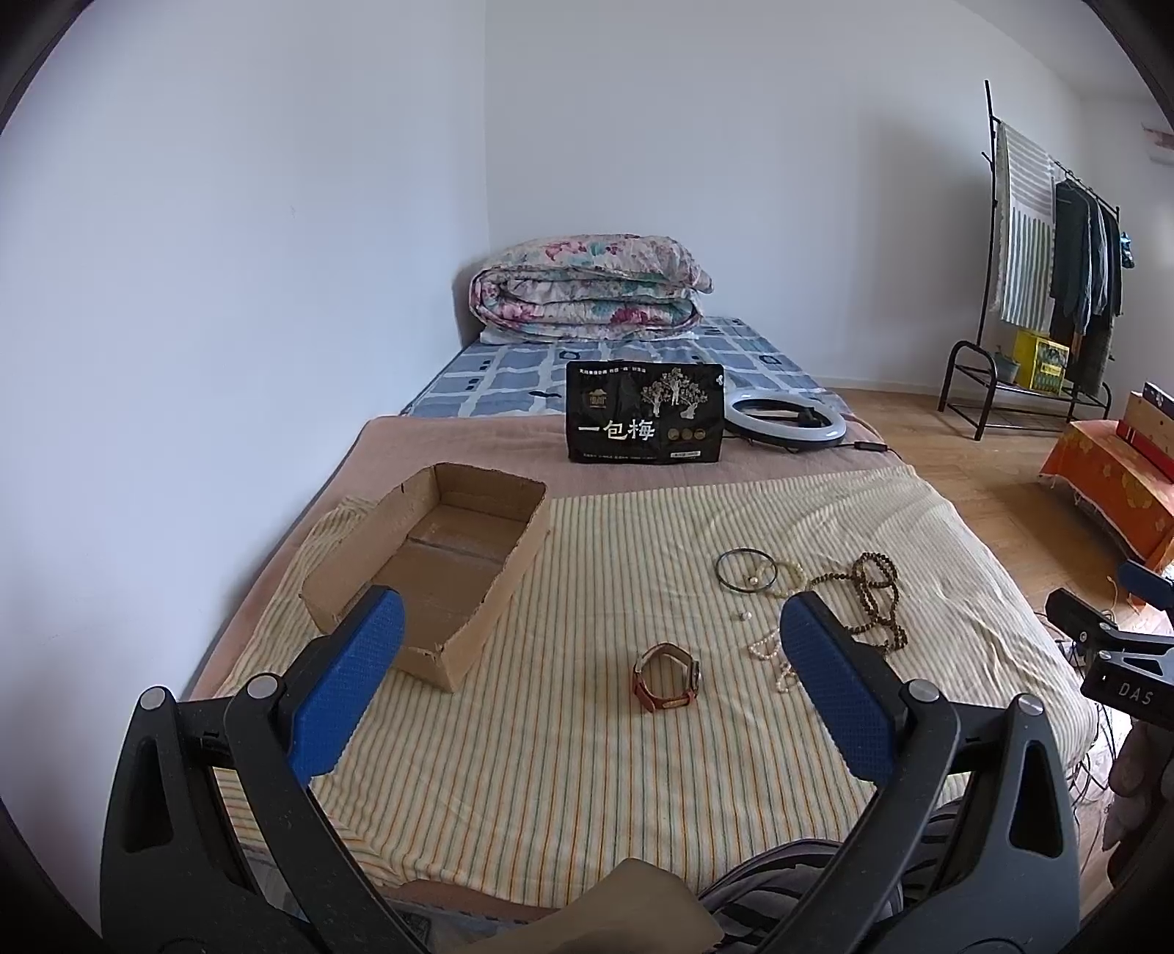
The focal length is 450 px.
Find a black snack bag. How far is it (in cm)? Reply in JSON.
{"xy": [629, 412], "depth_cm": 66.0}
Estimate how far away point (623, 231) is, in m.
1.630
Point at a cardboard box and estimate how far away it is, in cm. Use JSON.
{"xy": [454, 538], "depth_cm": 51.1}
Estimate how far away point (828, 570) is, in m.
0.454
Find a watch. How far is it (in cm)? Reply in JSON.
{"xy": [670, 650], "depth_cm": 36.4}
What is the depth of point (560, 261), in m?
1.237
